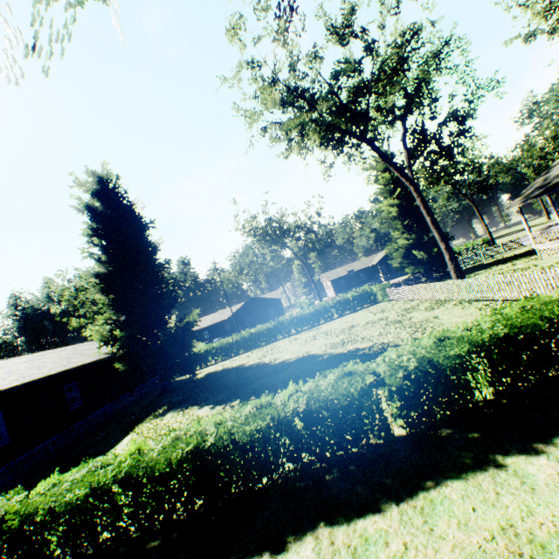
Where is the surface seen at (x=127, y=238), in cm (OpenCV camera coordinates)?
(-1273, -341, 2348)

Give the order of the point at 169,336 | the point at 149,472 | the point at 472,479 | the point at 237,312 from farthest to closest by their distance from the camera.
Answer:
1. the point at 237,312
2. the point at 169,336
3. the point at 149,472
4. the point at 472,479

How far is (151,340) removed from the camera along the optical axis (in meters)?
23.5

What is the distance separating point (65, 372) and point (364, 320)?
2178cm

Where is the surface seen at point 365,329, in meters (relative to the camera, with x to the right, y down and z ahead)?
(5.93, 3.46, 19.25)

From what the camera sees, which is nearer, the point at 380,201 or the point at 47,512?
the point at 47,512

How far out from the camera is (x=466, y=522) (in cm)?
395

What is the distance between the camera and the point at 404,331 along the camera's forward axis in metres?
15.1

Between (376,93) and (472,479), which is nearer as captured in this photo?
(472,479)

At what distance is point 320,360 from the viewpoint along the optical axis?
51.3 ft

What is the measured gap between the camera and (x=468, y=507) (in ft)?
13.6

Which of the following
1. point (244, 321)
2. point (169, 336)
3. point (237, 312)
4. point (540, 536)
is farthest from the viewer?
point (244, 321)

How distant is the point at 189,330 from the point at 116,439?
29.6ft

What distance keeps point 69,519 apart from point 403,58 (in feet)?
68.6

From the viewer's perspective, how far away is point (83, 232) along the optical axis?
2303cm

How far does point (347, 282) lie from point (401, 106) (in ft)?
148

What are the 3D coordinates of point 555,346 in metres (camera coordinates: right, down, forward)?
(5.79, 1.40, 5.85)

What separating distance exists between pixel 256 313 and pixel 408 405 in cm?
5594

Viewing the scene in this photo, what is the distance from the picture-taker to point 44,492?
6.25 m

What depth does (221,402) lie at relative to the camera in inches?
564

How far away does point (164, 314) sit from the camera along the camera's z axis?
23.6 metres

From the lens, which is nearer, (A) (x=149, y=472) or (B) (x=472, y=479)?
(B) (x=472, y=479)

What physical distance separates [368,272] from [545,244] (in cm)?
4448
